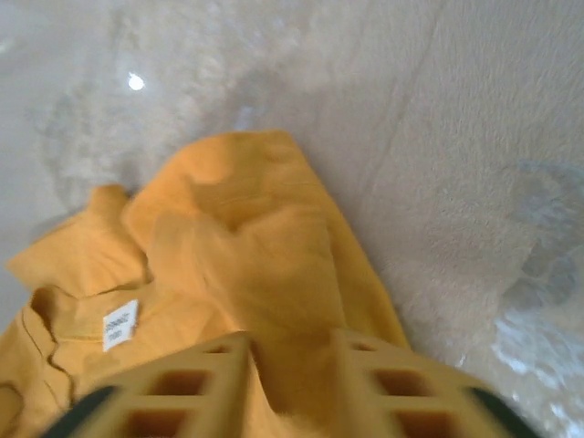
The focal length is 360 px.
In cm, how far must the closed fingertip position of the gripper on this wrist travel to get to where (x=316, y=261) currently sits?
2.3

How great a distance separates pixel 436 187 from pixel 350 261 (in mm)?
34

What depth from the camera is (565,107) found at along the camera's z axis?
0.289 ft

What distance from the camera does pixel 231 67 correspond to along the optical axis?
14.4cm

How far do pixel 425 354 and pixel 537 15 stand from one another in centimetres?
9.9

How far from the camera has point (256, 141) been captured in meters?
0.120

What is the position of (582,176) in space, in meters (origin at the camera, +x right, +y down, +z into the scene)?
(0.072, -0.010, 0.088)

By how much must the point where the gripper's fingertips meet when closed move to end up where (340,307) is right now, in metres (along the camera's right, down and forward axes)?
(0.013, -0.009, 0.004)

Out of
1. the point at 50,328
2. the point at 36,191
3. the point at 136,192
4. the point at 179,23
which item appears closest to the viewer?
the point at 179,23

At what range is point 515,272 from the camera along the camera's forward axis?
98 mm

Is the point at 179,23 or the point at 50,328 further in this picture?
the point at 50,328

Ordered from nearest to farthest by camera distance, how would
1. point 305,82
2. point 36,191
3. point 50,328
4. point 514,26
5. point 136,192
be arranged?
point 514,26
point 305,82
point 136,192
point 50,328
point 36,191

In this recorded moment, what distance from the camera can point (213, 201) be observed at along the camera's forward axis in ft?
0.375

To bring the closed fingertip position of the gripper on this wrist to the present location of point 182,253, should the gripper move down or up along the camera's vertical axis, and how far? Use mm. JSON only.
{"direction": "up", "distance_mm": 22}

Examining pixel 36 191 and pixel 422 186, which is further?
pixel 36 191

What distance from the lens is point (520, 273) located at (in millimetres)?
97

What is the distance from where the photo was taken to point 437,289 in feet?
0.360

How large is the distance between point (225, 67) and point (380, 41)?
0.212 feet

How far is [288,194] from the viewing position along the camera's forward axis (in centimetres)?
11.2

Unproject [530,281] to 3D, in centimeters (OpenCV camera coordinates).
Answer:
(6.5, 1.7, 9.6)

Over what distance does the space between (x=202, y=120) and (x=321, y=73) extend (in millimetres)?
60

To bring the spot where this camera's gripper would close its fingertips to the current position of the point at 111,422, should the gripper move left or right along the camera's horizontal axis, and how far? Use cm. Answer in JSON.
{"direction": "left", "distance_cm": 2.8}

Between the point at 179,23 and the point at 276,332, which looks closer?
the point at 276,332

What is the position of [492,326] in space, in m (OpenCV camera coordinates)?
(0.058, 0.031, 0.102)

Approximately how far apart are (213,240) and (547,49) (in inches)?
3.97

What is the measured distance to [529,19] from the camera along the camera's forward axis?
0.090 m
